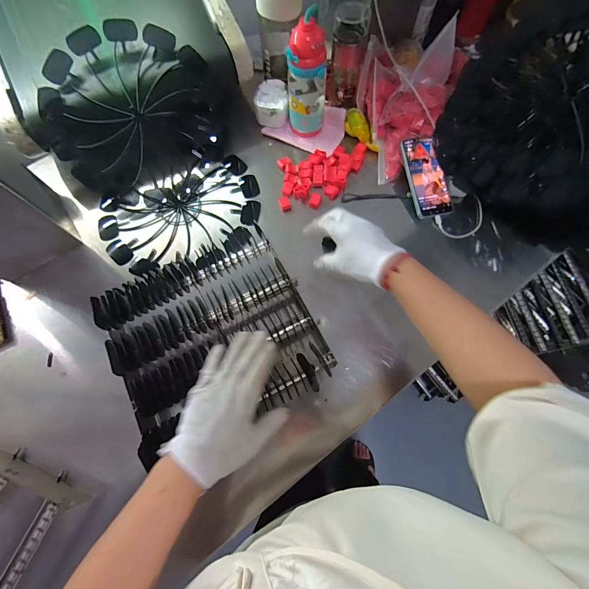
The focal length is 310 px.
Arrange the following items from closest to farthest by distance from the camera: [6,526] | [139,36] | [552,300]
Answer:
1. [6,526]
2. [139,36]
3. [552,300]

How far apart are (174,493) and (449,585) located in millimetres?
261

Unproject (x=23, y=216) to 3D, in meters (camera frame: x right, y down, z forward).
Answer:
(-0.441, -0.128, 0.506)

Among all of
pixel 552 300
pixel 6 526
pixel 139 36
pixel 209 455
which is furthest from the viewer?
pixel 552 300

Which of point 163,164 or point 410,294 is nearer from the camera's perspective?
point 410,294

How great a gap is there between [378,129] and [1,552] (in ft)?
3.320

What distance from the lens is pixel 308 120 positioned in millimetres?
656

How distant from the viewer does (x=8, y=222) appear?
498 millimetres

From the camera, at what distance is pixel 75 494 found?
470 mm

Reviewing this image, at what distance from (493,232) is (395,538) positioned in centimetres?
58.7

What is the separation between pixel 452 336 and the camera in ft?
1.151

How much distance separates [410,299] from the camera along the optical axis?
37.3cm

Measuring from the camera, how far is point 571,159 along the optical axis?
50.7 cm

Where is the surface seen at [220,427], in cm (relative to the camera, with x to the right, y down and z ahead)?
(-8.4, 15.2, 35.4)

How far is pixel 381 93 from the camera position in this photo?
619 mm

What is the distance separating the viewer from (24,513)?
51.6cm

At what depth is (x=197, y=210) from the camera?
2.117 feet

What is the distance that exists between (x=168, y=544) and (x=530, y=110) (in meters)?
0.823

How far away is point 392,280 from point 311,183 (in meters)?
0.353

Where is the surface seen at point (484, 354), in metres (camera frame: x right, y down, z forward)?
(0.207, 0.065, 0.334)

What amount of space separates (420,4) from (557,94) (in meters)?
0.346

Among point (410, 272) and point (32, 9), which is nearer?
point (410, 272)

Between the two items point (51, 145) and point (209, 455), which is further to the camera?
point (51, 145)
